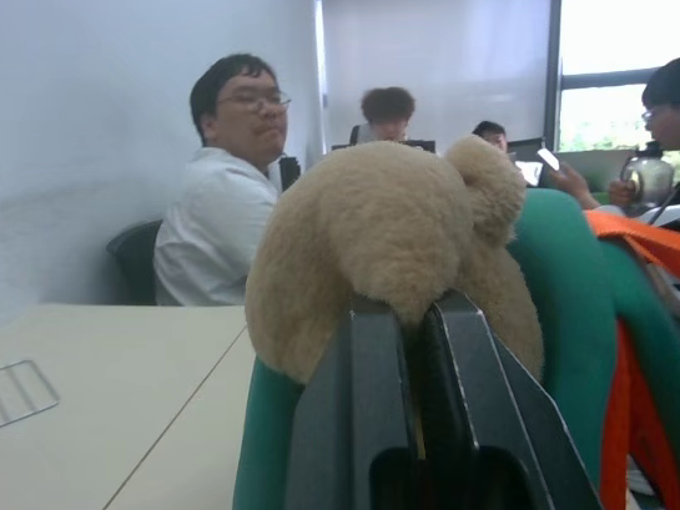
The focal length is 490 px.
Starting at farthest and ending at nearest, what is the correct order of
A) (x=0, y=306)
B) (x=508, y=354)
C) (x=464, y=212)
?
(x=0, y=306)
(x=464, y=212)
(x=508, y=354)

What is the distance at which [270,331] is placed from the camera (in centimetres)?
10.9

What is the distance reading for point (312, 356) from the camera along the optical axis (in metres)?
0.101

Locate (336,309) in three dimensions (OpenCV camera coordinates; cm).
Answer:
(-0.1, 1.1, 10.0)

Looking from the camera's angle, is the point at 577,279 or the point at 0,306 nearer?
the point at 577,279

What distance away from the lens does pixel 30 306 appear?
30.94 inches

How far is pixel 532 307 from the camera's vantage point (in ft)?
0.370

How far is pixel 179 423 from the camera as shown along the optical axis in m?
0.494

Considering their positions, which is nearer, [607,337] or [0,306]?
[607,337]

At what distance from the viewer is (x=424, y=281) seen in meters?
0.086

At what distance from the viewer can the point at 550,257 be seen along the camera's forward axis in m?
0.121

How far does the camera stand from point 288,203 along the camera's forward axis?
0.350ft

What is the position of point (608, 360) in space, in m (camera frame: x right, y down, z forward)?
(0.061, 0.024, 0.110)

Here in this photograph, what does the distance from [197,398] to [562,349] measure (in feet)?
1.611

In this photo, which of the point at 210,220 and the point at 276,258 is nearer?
the point at 276,258

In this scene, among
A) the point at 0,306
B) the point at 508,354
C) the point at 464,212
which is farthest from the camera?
the point at 0,306

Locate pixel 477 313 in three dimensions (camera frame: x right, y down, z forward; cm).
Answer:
(2.1, 0.9, 7.6)

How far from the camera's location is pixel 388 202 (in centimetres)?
9.4

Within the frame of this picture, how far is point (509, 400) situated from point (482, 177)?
0.058 m

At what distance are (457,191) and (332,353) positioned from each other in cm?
4.7

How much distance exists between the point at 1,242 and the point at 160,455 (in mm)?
537

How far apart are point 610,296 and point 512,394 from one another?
6.9 cm

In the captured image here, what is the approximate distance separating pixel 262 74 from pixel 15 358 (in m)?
0.701
